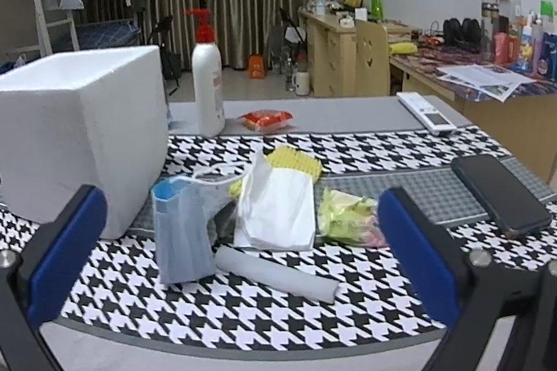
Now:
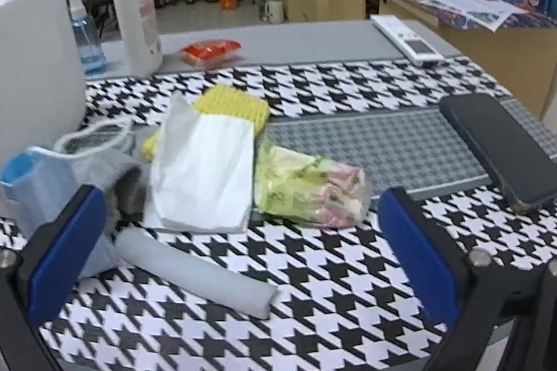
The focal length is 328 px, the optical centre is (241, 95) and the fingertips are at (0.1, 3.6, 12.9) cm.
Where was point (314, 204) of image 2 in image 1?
[362, 229]
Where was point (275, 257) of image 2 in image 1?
[334, 265]
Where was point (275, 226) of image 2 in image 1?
[332, 246]
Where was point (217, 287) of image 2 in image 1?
[295, 284]
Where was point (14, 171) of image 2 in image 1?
[166, 192]
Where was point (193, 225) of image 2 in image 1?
[275, 244]
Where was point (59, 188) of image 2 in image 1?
[193, 208]
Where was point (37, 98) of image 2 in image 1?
[141, 143]
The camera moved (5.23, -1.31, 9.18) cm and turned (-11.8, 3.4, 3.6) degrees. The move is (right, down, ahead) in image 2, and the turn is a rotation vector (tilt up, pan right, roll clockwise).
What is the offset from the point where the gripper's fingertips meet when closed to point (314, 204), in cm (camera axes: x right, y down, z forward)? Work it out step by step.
Same point in image 1: (362, 229)
Lens distortion: too large to triangulate
Estimated depth ≈ 20.1 cm
Right of the camera ≈ 4.7 cm
Down from the camera ≈ 7.1 cm
Offset = (right, down, depth) − fingertips = (4.7, 7.1, 20.1) − (0.1, 3.6, 12.9) = (4.6, 3.5, 7.2) cm
Would closing now pinch that exact spot? no
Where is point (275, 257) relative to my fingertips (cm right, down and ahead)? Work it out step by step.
Same point in image 1: (334, 265)
Lens distortion: too large to triangulate
Estimated depth ≈ 19.1 cm
Right of the camera ≈ 2.1 cm
Down from the camera ≈ 10.4 cm
Offset = (right, down, depth) − fingertips = (2.1, 10.4, 19.1) − (0.1, 3.6, 12.9) = (2.0, 6.8, 6.2) cm
Would closing now pinch that exact spot? no
